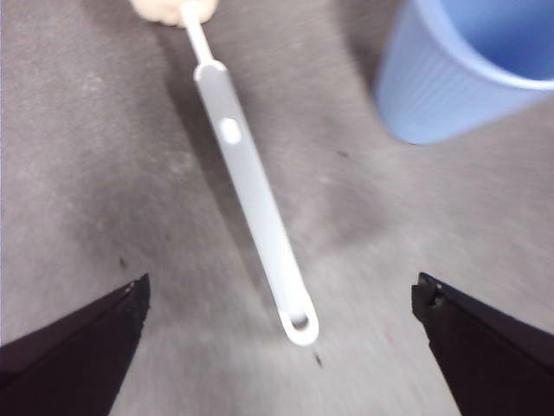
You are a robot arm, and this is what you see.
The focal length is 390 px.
Tell me if the grey handle would slide into a 30 mm opening without touching the sides. Format: JSON
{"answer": true}
How much length does the grey handle have? (Unit: millimetres) Format: JSON
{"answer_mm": 172}
Which is closer to the camera if you compare the cup and the grey handle? Format: JSON
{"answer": "cup"}
